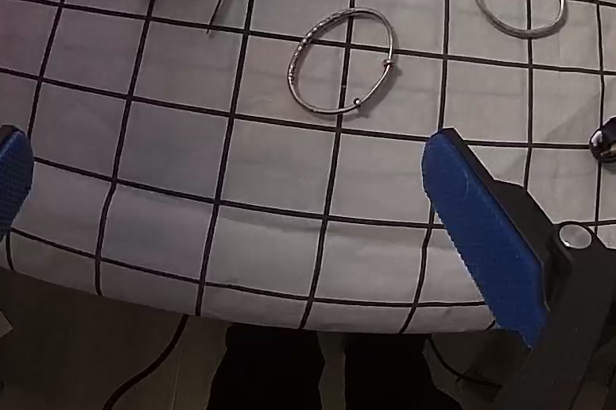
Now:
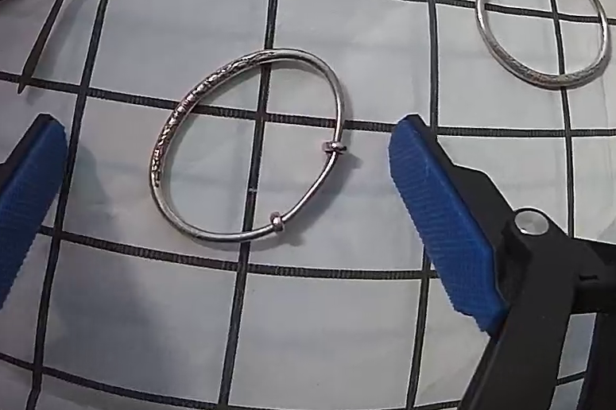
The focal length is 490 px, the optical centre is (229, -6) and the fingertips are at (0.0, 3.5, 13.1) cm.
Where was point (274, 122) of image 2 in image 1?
[355, 49]
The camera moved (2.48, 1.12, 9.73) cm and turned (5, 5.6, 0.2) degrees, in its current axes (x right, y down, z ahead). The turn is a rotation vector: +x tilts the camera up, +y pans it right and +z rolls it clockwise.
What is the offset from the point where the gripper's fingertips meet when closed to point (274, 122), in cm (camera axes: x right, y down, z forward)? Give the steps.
In image 1: (355, 49)
Lens distortion: too large to triangulate
Estimated depth: about 12.2 cm
Right of the camera = (x - centre x) * depth / focal length = (274 - 229) * 12.2 / 490 = 1.1 cm
Down from the camera = (y - centre y) * depth / focal length = (122 - (-6)) * 12.2 / 490 = 3.2 cm
From the fingertips = (right, down, depth) - fingertips = (1.1, 3.2, 12.2) - (0.0, 3.5, 13.1) = (1.1, -0.3, -0.9) cm
Between the fingers? yes
